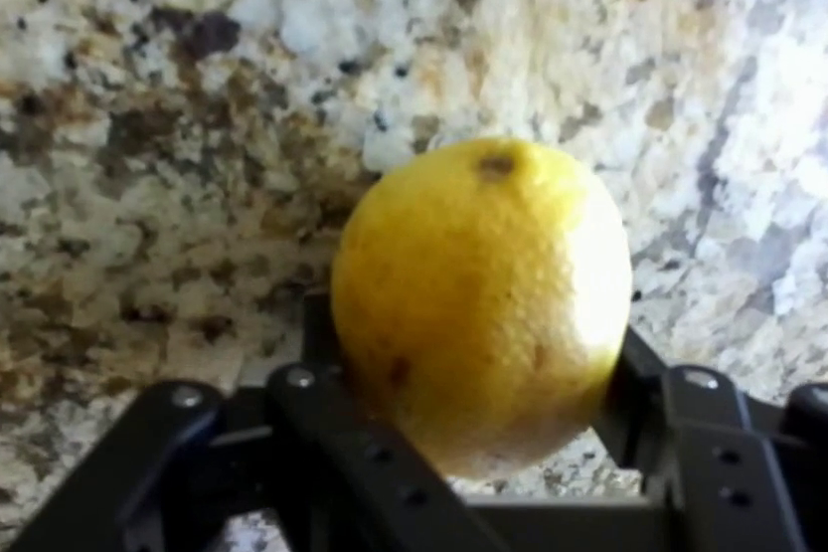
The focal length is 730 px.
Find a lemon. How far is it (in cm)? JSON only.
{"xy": [481, 286], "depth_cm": 12.4}
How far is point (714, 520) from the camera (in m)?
0.08
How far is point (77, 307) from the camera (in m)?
0.16
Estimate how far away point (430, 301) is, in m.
0.13
